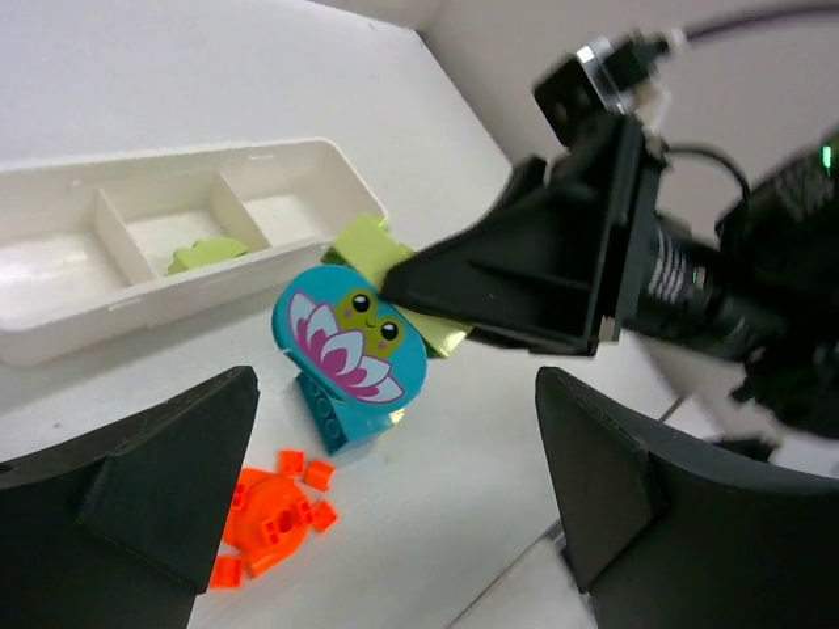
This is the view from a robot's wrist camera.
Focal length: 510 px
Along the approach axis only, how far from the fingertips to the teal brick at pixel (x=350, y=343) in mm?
30 mm
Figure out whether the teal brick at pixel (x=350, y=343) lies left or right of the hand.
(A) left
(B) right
(A)
